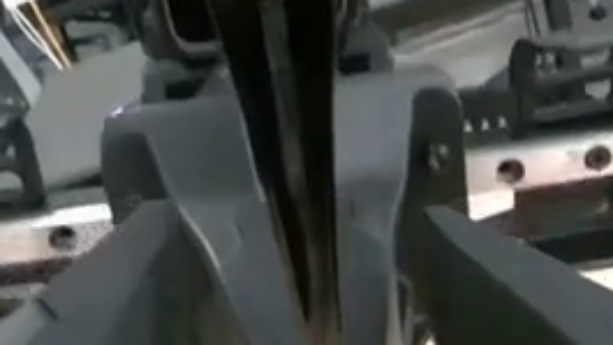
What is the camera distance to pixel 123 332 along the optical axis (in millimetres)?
70

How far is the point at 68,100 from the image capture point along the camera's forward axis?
1.244 meters

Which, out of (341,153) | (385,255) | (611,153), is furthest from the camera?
(611,153)

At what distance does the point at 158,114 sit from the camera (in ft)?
0.515

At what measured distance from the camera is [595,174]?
0.600ft

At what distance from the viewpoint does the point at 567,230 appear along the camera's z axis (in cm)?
19.9

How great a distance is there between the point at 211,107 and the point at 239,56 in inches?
2.70

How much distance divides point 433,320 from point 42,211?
110mm

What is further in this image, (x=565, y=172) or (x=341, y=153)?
(x=565, y=172)

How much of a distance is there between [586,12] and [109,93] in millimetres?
2733

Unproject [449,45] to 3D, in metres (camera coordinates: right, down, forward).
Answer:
(0.647, -0.584, 3.424)

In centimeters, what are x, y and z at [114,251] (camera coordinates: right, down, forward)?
(-2.2, 0.9, 8.6)

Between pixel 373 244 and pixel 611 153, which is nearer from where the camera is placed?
pixel 373 244

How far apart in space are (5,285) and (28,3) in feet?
10.261

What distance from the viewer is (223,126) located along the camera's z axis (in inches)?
6.14

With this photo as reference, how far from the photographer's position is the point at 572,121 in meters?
0.188

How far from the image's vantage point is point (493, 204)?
19.6 cm

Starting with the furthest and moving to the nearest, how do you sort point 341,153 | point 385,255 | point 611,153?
point 611,153 → point 341,153 → point 385,255

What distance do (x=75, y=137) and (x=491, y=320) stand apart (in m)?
1.032

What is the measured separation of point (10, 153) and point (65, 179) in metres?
0.799

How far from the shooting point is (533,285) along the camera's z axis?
0.082 m

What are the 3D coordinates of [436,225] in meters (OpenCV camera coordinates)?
(0.017, 0.007, 0.102)
